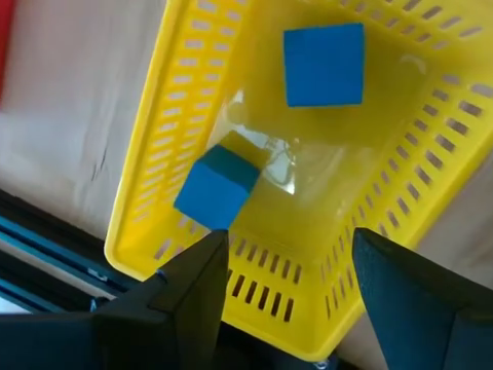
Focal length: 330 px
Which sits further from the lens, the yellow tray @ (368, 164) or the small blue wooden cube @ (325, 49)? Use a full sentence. Of the two, the small blue wooden cube @ (325, 49) and the yellow tray @ (368, 164), the farther is the yellow tray.
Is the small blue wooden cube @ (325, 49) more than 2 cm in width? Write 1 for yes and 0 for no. 1
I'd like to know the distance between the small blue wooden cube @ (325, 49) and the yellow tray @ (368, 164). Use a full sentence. The real-world distance between the small blue wooden cube @ (325, 49) and the yellow tray @ (368, 164) is approximately 2.7 in.
